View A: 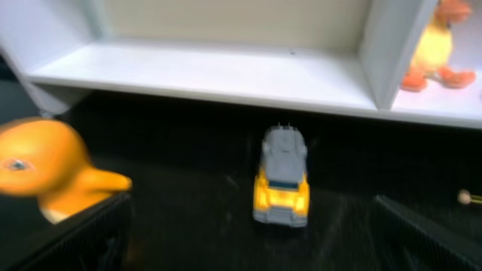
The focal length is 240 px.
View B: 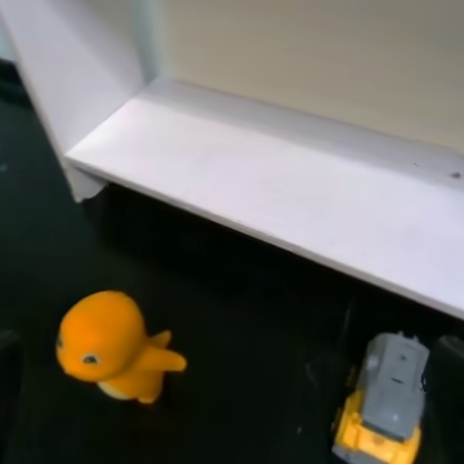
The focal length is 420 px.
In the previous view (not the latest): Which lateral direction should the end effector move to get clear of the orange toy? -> right
